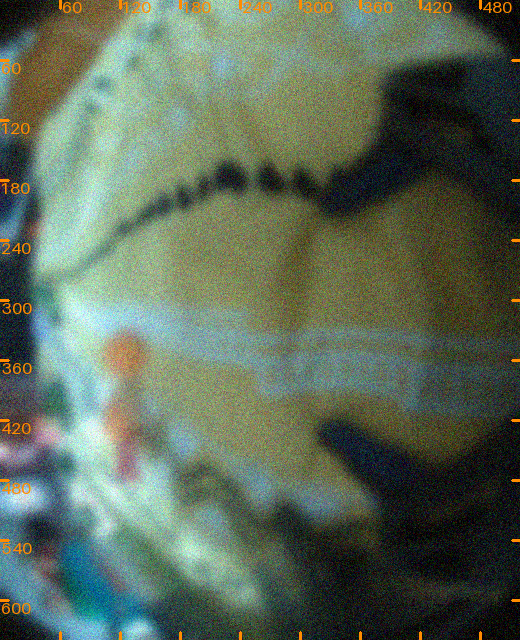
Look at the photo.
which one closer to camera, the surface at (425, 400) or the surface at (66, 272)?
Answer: the surface at (425, 400)
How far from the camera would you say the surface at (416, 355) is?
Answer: approximately 3in
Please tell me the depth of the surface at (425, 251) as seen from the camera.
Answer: approximately 3in
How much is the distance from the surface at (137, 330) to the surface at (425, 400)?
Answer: approximately 8in
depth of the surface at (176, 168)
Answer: approximately 5in
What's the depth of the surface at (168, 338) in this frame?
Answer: approximately 6in
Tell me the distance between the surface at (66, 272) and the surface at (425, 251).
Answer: approximately 21in
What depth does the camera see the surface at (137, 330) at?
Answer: approximately 7in
